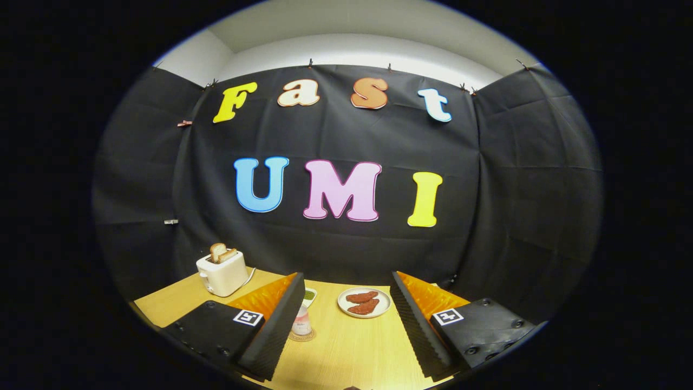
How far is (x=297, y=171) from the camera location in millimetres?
786

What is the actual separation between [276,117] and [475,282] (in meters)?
1.470

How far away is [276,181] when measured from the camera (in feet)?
2.588

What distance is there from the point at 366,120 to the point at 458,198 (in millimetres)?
641

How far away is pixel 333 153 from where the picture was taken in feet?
2.561

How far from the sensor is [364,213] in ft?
2.597

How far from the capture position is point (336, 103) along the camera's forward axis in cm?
76.5

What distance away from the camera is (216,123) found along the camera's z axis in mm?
767

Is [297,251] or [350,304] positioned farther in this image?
[297,251]

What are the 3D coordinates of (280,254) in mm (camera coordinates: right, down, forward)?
(-352, 300, 810)

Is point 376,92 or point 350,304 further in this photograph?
point 376,92

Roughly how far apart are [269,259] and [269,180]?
1.520 feet

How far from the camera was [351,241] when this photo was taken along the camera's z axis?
800 mm

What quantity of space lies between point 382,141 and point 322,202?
43.1 cm

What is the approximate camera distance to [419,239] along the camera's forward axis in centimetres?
79.9

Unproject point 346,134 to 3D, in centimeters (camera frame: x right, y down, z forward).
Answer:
(-1.9, -36.2, 77.6)
